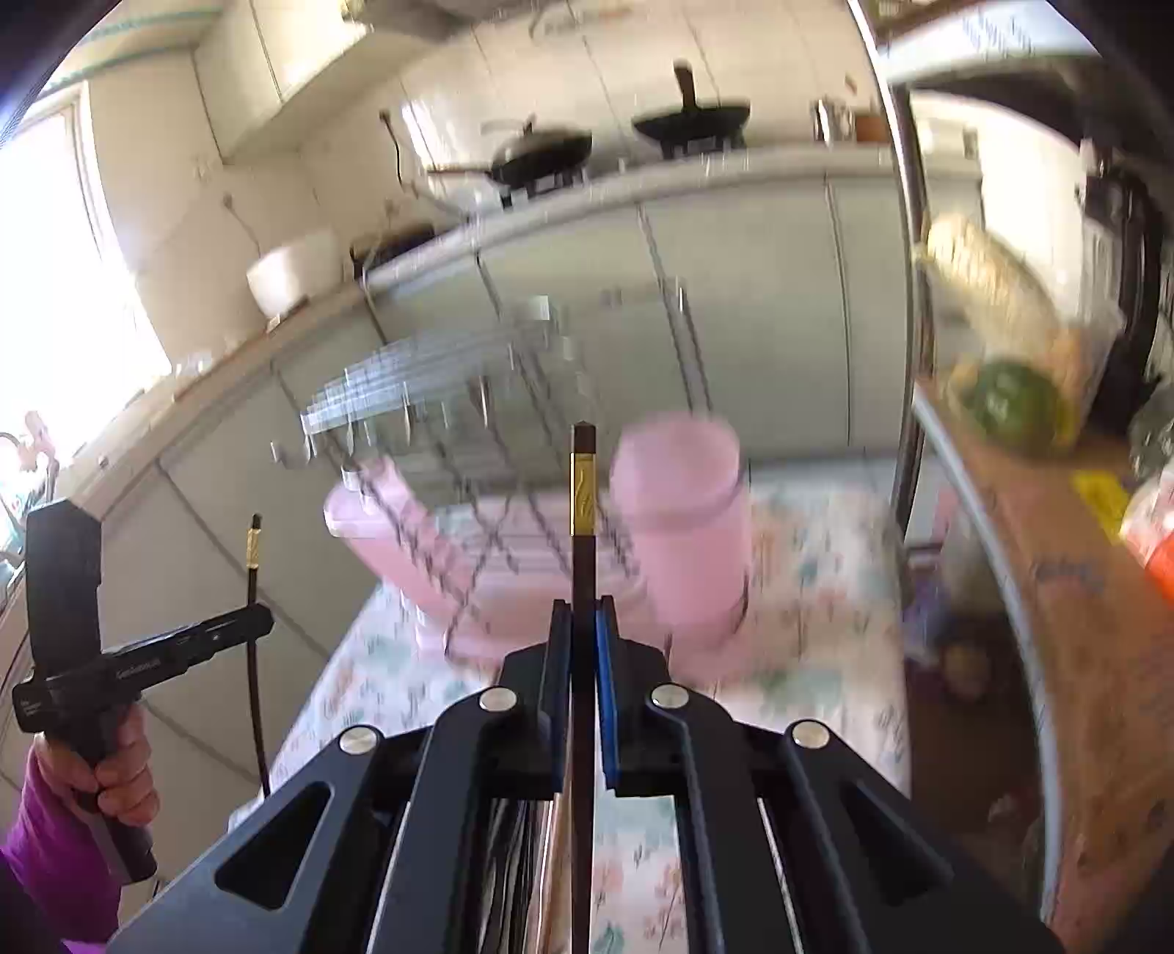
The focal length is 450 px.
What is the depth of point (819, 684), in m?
0.25
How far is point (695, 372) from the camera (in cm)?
100.6
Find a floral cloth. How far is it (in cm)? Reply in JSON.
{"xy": [817, 643], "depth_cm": 26.8}
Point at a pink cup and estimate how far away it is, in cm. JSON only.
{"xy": [679, 488], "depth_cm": 18.7}
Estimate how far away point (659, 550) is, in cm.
21.5
